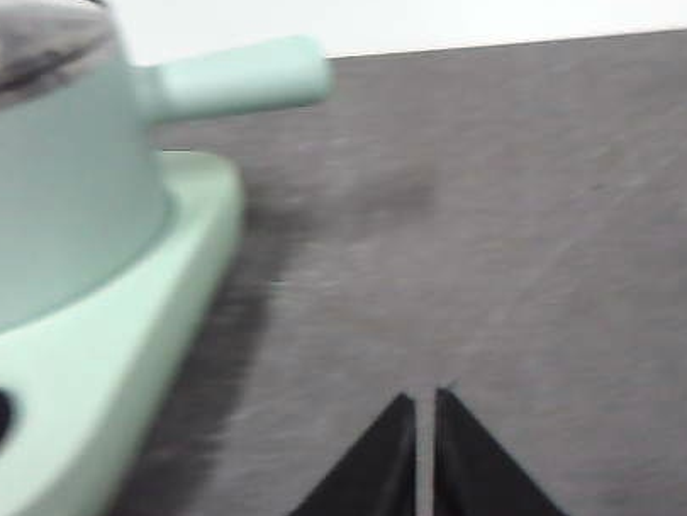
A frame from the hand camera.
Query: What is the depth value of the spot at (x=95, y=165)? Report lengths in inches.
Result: 12 in
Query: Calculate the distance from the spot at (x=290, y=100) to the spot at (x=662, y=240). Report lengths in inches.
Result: 8 in
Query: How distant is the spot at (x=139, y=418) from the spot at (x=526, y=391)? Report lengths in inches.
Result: 6 in
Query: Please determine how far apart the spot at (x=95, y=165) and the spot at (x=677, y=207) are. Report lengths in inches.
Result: 12 in
